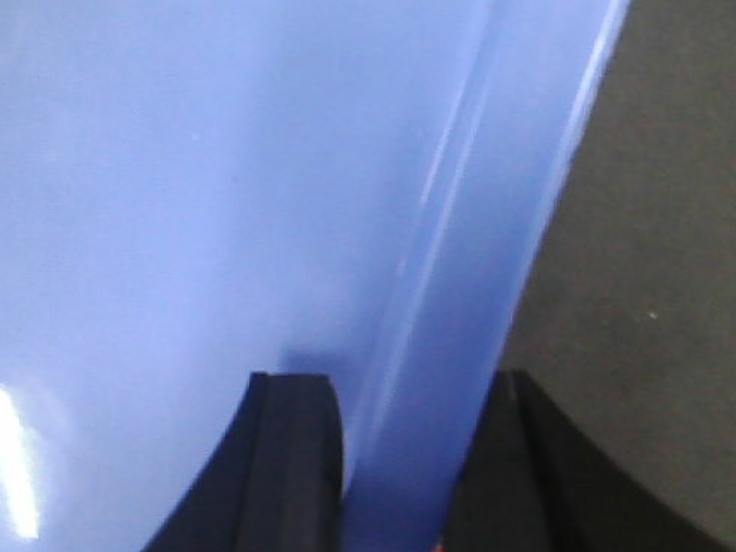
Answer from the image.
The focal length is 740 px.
By my estimate, pixel (515, 536) is 7.9 centimeters from the camera.
Pixel (648, 199) has a depth from the camera of 39.4 centimeters.
The camera sees pixel (27, 114) at a depth of 13.6 centimeters.
The image puts pixel (176, 515) at a depth of 8.0 centimeters.
The z-distance from the camera to pixel (590, 224) is 39.5 centimeters.
As the crow flies, pixel (515, 536) to pixel (9, 23) is 12.2 centimeters.
The segment joining pixel (214, 300) and pixel (27, 114) has a length of 4.9 centimeters.
